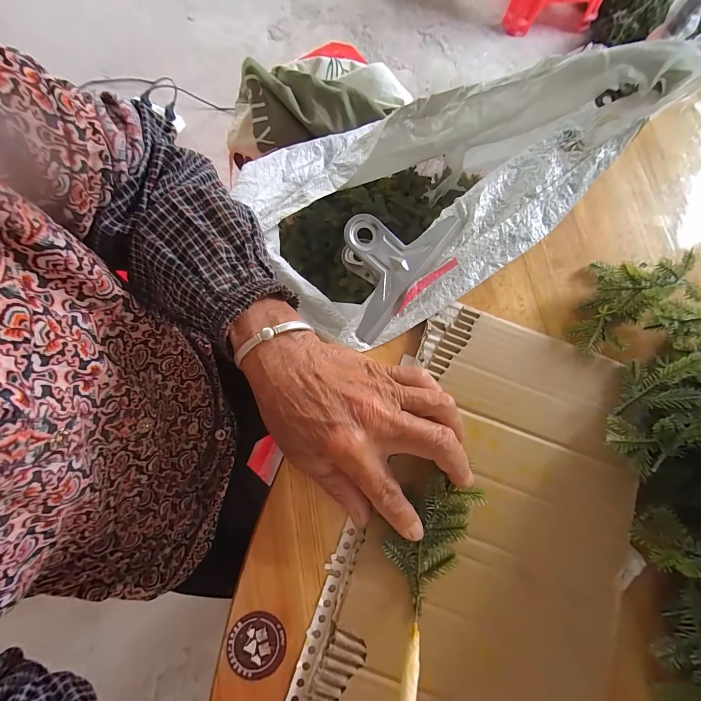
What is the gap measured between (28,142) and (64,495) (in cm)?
19.6

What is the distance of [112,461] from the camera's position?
0.248m

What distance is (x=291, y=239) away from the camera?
1.668ft

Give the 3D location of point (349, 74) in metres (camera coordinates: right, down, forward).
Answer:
(-0.001, -0.470, 0.549)

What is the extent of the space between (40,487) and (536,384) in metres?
0.315

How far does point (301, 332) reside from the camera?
210 millimetres

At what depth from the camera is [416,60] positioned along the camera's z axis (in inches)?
48.64

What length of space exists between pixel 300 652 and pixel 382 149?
0.516 metres

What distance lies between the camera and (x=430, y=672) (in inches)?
7.52

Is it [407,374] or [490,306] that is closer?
[407,374]

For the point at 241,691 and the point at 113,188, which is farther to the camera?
the point at 113,188

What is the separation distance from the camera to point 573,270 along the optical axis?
265mm

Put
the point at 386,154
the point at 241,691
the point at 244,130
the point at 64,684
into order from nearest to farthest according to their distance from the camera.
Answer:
the point at 241,691 → the point at 64,684 → the point at 386,154 → the point at 244,130

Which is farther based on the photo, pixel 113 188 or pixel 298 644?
pixel 113 188

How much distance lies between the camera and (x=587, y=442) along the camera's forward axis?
0.222 metres

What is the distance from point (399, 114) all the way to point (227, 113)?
99.2cm

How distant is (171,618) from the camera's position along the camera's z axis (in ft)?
2.638

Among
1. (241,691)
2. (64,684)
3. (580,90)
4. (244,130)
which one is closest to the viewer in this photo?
(241,691)

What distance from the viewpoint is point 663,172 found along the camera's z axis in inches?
11.41

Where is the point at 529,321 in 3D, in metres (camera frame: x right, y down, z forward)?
(0.140, -0.023, 0.253)

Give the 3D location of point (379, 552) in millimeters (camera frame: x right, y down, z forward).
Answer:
(18, 127, 203)

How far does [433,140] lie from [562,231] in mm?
244

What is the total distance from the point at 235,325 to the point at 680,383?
291 millimetres
